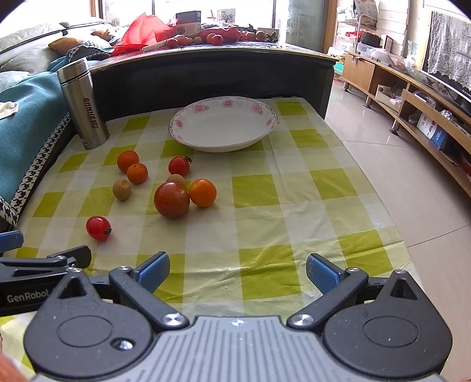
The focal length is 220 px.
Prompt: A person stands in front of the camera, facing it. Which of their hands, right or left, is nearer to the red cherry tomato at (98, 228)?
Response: Right

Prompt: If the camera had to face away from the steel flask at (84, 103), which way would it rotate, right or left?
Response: Right

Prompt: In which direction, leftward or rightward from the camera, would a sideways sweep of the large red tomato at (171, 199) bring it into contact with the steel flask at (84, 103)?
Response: Leftward

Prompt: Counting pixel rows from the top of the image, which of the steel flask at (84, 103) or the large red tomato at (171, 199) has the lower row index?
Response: The steel flask

